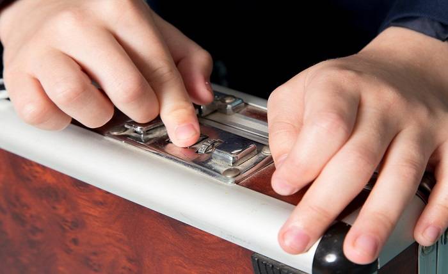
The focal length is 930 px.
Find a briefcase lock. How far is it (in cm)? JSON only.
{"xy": [214, 143], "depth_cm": 51.4}
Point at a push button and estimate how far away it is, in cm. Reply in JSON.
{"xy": [235, 151], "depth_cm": 49.9}
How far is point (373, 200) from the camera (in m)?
0.430
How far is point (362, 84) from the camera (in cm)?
46.4
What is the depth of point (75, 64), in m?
0.514
